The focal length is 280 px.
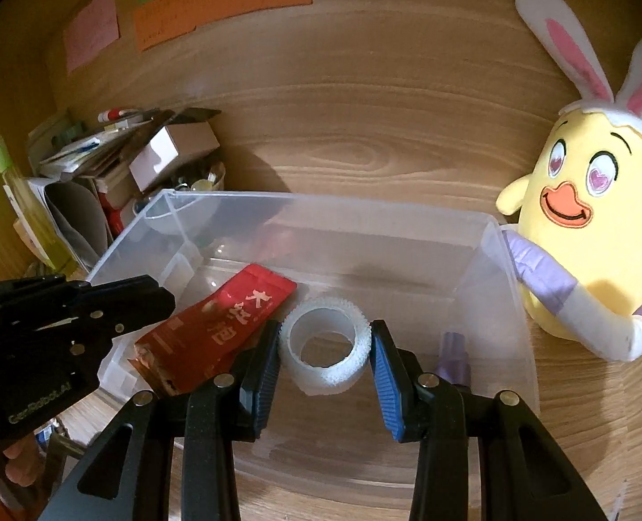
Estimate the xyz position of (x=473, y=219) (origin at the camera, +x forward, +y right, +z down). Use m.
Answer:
(0.159, 0.099, -0.027)

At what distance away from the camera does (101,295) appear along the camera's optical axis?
0.108m

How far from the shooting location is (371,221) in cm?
18.0

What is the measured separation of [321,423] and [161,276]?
173 mm

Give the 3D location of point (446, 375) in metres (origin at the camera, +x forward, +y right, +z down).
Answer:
(0.139, 0.073, 0.067)

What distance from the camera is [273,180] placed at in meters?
0.294

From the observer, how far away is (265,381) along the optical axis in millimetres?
82

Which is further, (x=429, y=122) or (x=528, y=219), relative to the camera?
(x=429, y=122)

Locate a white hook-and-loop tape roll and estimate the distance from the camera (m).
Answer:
(326, 348), 0.183 m

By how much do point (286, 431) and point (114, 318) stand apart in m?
0.116

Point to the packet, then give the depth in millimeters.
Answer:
(221, 322), 187 millimeters

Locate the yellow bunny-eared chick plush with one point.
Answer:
(596, 214)

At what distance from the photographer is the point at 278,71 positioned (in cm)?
20.7

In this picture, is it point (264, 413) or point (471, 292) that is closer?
point (264, 413)

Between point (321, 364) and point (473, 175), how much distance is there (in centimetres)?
21.8

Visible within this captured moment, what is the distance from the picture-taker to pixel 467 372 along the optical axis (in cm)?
13.8

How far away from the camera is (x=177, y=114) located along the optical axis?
0.210 meters

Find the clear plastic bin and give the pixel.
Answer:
(502, 277)

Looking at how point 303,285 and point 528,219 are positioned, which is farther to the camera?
point 303,285

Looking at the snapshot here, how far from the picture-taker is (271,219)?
197 millimetres

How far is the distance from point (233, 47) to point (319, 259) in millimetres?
217
